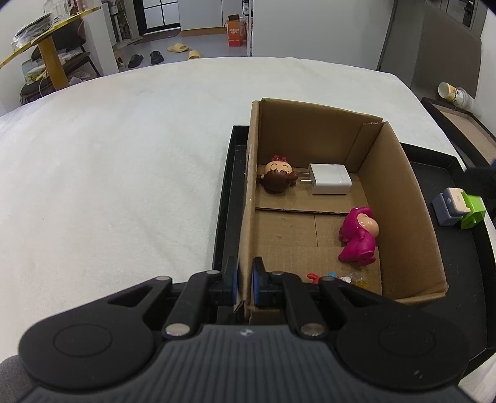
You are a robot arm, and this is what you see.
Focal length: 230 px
Which direction, right or left, gets the brown-haired doll over to the black tray located at 440,171?
Answer: Right
To bring the black tray located at 440,171 to the white charger, is the motion to the right or to the left in the image?
Answer: Left
Locate the cardboard box located at 291,228 first; is the black tray located at 440,171 on its left or right side in the image?
Answer: Right
width of the brown-haired doll more than 8 cm? Write 1 for yes and 0 for no.
Answer: 0
